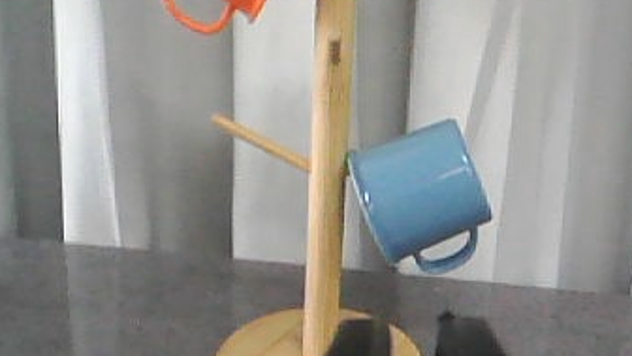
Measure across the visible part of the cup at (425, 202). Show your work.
Physical span ≈ 6.8 cm
Opposite edges: (367, 222), (479, 184)
Span in pixels = √((479 − 367)² + (222 − 184)²) = 118 px
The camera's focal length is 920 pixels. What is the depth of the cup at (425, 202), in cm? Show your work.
Depth = focal length × physical span ÷ span in pixels = 920 × 6.8 ÷ 118 = 53.0 cm
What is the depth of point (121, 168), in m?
0.715
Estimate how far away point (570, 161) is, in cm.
68.8
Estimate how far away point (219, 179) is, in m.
0.749
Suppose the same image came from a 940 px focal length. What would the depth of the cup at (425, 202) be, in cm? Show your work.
Depth = focal length × physical span ÷ span in pixels = 940 × 6.8 ÷ 118 = 54.2 cm
